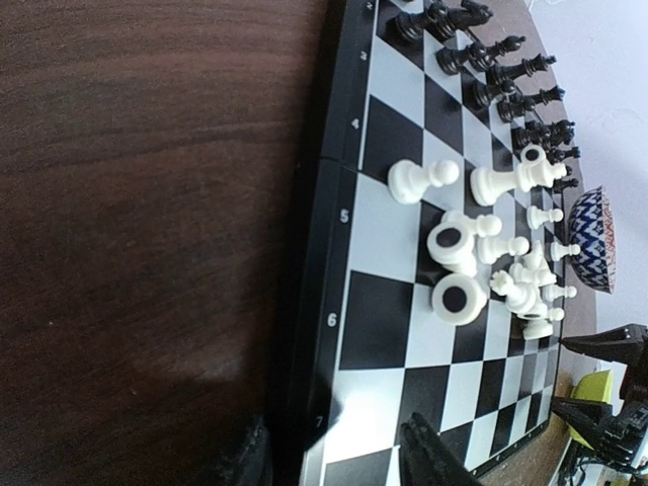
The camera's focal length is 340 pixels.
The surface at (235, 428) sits 0.09 m from the camera.
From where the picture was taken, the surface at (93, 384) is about 0.07 m away.
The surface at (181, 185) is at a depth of 0.09 m.
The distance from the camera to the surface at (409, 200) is 0.12 m.
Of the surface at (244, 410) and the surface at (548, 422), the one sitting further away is the surface at (548, 422).
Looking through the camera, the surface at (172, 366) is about 0.08 m away.
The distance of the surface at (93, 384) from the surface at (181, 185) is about 0.06 m.
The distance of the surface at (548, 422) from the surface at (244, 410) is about 0.29 m.
